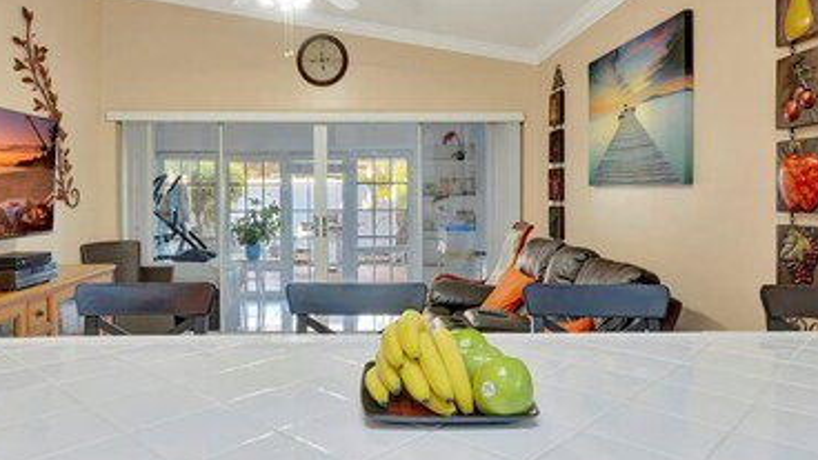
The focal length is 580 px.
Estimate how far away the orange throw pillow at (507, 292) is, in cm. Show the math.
Edge pixels: (520, 269), (491, 311)
True span ≈ 34.0 cm
Apparent span = sqrt((520 - 491)^2 + (311 - 269)^2) = 51 px
Depth = focal length * true span / apparent span = 580 * 34.0 / 51 = 386.7 cm
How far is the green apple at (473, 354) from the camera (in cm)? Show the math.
Edge pixels: (452, 329), (480, 367)
True span ≈ 7.5 cm
Apparent span = sqrt((480 - 452)^2 + (367 - 329)^2) = 47 px
Depth = focal length * true span / apparent span = 580 * 7.5 / 47 = 92.6 cm
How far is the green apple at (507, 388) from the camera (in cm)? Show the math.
Edge pixels: (503, 353), (503, 416)
True span ≈ 9.1 cm
Apparent span = 416 - 353 = 63 px
Depth = focal length * true span / apparent span = 580 * 9.1 / 63 = 83.8 cm
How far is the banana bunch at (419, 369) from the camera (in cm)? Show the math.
Edge pixels: (363, 376), (470, 376)
True span ≈ 16.1 cm
Apparent span = 470 - 363 = 107 px
Depth = focal length * true span / apparent span = 580 * 16.1 / 107 = 87.3 cm
